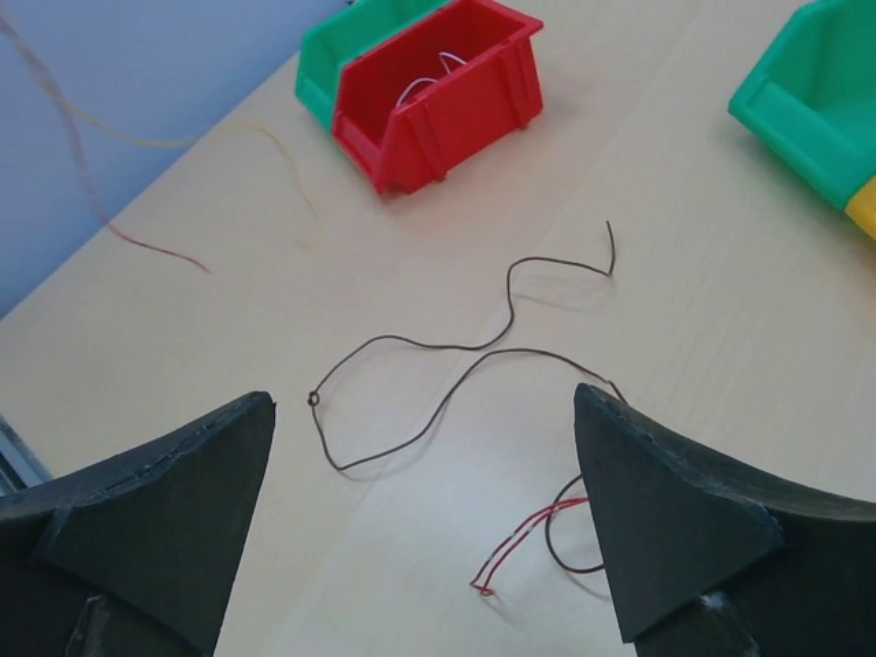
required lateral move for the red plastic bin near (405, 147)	Left
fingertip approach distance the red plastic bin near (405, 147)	31 centimeters
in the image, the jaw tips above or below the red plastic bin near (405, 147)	Below
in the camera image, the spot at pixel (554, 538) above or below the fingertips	Below
